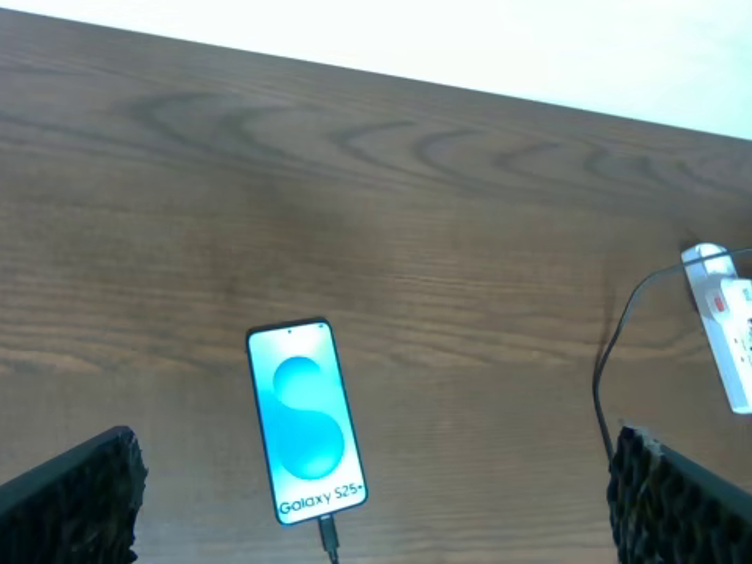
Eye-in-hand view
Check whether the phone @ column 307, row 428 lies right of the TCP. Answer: nope
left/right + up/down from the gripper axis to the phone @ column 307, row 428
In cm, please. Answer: left: 6.5 cm and down: 22.3 cm
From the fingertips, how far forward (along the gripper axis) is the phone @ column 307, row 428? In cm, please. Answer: 25.6 cm
